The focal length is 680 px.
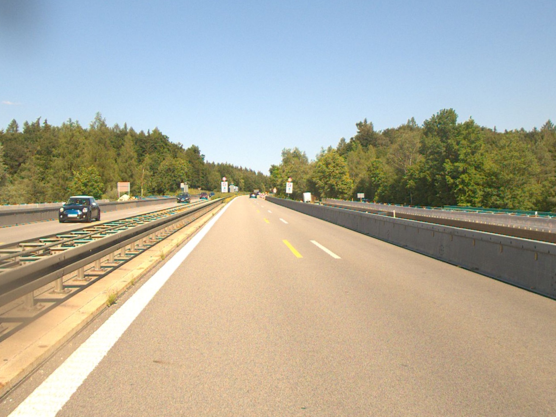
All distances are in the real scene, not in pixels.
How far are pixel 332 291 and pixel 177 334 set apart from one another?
3887mm

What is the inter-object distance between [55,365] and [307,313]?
143 inches

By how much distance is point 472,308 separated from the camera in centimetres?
930

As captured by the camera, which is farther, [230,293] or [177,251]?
[177,251]

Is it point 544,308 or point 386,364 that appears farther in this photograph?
point 544,308

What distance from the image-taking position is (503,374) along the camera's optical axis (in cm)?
589

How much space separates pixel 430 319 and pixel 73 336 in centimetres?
417

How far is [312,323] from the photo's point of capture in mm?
8037

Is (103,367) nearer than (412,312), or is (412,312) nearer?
(103,367)

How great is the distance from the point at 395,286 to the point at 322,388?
19.7ft

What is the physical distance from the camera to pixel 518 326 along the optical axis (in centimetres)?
805

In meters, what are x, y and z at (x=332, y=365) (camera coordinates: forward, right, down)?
(6.08, 0.48, 1.31)

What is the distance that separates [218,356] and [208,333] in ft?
3.43

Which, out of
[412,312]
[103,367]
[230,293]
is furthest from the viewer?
[230,293]

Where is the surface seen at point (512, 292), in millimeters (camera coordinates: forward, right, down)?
(10780, 3645, 1239)

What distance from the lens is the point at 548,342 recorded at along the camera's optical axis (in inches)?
285

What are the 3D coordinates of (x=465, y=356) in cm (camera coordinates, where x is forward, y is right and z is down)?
(652, 176, 133)

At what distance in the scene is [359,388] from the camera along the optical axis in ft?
17.9

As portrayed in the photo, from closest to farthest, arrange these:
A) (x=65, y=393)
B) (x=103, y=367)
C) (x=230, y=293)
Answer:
(x=65, y=393) < (x=103, y=367) < (x=230, y=293)

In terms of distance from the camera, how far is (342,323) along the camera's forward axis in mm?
7941

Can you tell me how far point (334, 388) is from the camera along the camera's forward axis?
5.39 m

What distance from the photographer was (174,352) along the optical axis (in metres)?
6.39

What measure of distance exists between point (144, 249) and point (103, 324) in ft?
28.7
